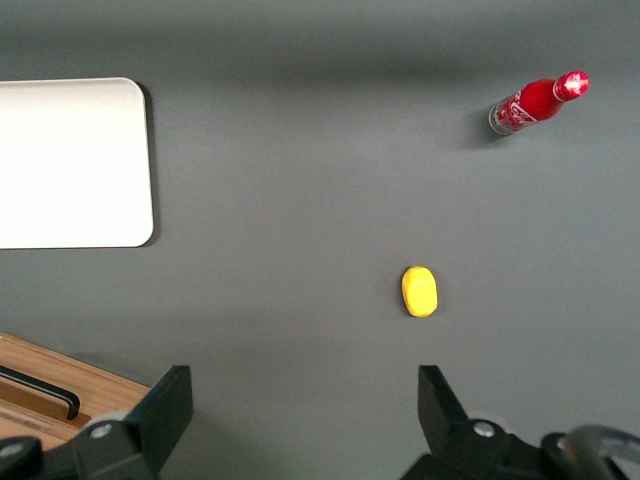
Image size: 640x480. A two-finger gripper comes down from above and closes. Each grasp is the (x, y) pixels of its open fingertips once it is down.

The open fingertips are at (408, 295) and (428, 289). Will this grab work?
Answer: No

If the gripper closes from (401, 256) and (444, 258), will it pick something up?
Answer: No

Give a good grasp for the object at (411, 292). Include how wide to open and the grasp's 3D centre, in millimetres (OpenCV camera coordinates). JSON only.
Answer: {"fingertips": [[395, 291], [439, 287]], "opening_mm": 70, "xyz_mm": [147, 78, 611]}

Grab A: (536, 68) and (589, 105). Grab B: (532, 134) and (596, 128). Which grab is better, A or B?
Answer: A

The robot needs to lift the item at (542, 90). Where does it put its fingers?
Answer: [[545, 74], [562, 114]]

